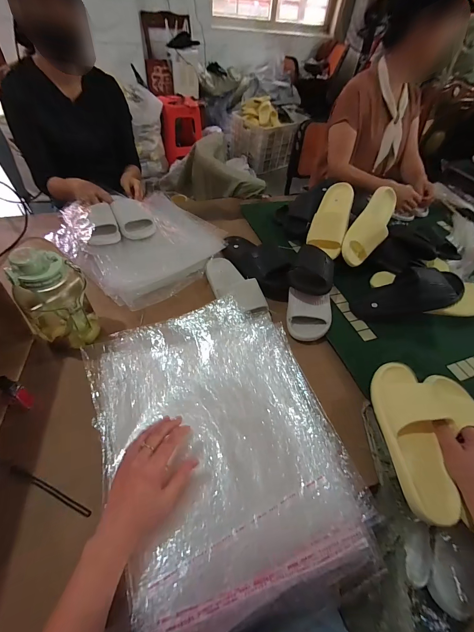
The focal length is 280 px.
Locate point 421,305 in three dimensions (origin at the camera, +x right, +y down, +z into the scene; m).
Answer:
(0.445, -0.026, 0.667)

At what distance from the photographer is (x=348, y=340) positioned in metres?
0.659

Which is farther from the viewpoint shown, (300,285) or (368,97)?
(368,97)

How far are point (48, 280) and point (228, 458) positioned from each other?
0.407 meters

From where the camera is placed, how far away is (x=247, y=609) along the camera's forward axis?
1.150 feet

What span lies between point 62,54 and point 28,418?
3.291 ft

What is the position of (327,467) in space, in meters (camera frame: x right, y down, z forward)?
(0.146, 0.245, 0.448)

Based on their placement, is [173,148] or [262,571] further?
[173,148]

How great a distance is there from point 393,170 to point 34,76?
4.609ft

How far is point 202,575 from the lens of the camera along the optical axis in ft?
1.171

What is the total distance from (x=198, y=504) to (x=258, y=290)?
445mm

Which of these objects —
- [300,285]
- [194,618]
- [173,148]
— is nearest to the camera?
[194,618]

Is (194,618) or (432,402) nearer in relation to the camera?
(194,618)

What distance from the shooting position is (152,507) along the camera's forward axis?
346 mm

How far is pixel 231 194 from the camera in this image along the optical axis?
1.040 metres

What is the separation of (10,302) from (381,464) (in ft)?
2.400

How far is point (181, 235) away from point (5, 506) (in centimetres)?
67.8

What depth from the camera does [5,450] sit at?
43.2 centimetres

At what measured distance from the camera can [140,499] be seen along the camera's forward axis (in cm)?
33.9

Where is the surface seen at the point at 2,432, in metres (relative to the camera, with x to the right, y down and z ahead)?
(-0.381, 0.189, 0.448)

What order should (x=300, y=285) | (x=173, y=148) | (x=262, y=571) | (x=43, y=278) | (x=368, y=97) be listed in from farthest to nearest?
(x=173, y=148) > (x=368, y=97) > (x=300, y=285) > (x=43, y=278) > (x=262, y=571)

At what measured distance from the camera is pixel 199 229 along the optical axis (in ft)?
2.728

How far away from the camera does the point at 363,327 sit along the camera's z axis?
680 millimetres
